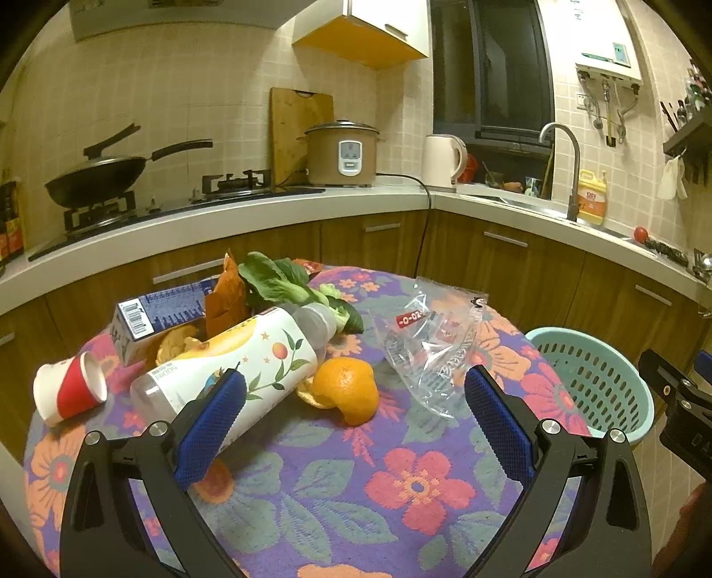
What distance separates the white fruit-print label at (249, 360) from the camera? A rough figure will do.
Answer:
Depth: 15 centimetres.
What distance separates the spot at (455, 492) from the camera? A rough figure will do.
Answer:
Depth: 13 centimetres.
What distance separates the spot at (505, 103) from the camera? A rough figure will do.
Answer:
Depth: 100 centimetres.
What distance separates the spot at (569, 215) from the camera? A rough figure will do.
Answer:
Depth: 80 centimetres.
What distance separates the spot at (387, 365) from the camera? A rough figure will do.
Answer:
Depth: 25 centimetres.
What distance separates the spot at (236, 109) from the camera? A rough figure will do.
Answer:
Depth: 80 centimetres.
